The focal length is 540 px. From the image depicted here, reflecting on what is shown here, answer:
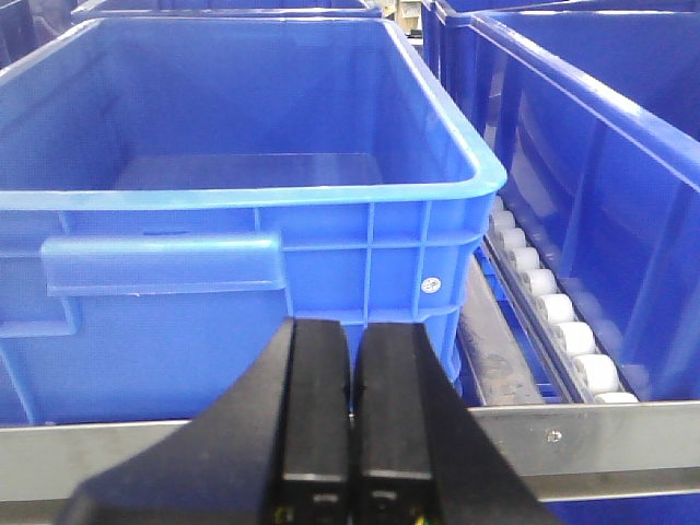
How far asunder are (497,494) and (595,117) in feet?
1.22

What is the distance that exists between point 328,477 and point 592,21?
0.70m

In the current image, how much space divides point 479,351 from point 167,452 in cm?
32.2

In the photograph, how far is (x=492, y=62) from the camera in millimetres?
585

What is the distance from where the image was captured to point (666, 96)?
685 millimetres

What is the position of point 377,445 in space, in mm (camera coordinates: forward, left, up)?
(81, -6, -31)

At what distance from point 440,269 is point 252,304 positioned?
0.332ft

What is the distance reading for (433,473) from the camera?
7.6cm

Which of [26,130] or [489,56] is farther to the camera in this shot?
[489,56]

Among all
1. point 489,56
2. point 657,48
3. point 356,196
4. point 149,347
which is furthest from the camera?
point 657,48

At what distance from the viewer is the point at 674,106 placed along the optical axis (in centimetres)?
69.2

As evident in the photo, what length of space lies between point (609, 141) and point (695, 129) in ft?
1.43

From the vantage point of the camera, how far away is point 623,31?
0.64 m

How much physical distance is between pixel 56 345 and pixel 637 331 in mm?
353

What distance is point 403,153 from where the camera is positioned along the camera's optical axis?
48.0 centimetres

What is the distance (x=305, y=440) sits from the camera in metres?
0.08

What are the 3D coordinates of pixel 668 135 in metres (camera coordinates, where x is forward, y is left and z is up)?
(0.322, -0.196, 0.061)

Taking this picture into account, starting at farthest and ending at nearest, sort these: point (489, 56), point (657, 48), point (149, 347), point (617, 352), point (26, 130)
point (657, 48) > point (489, 56) > point (26, 130) > point (617, 352) > point (149, 347)

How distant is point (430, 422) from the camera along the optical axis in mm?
87

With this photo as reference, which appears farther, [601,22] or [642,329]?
[601,22]

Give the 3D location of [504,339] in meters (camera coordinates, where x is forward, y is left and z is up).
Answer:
(0.378, -0.117, -0.070)

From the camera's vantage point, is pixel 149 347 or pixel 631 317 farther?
pixel 631 317

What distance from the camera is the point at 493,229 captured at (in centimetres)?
57.3
